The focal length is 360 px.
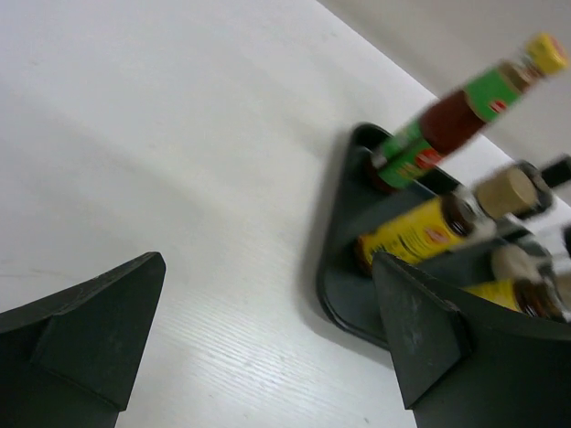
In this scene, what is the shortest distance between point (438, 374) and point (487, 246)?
43.0 cm

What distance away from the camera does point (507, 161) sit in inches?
23.14

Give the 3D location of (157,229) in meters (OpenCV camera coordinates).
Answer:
(-0.095, 0.011, 0.262)

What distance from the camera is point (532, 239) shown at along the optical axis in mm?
438

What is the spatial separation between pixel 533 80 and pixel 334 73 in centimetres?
23.3

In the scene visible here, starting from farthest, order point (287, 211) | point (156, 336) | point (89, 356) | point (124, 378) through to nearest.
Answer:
1. point (287, 211)
2. point (156, 336)
3. point (124, 378)
4. point (89, 356)

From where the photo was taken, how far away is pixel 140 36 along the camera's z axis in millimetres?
329

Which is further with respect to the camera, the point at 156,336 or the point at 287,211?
the point at 287,211

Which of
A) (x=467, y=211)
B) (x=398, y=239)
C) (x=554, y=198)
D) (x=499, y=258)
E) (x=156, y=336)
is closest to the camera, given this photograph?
(x=156, y=336)

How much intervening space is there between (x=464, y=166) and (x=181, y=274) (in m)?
0.432

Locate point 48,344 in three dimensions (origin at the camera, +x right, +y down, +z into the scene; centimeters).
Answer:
(-5.2, 2.8, 7.5)

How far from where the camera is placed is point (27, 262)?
0.214 meters

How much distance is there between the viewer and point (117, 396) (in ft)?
0.351

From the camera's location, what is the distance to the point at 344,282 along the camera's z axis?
32.4 centimetres

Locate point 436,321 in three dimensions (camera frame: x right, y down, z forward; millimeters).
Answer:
(38, 27, 90)

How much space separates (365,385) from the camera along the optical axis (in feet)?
0.956

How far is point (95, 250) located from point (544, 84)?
624 millimetres

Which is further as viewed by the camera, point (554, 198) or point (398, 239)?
point (554, 198)

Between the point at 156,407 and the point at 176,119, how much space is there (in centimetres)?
22.4

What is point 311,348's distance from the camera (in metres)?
0.282

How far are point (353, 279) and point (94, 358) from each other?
0.264 metres

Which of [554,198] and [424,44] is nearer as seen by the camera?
[554,198]

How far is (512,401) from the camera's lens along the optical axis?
62 mm
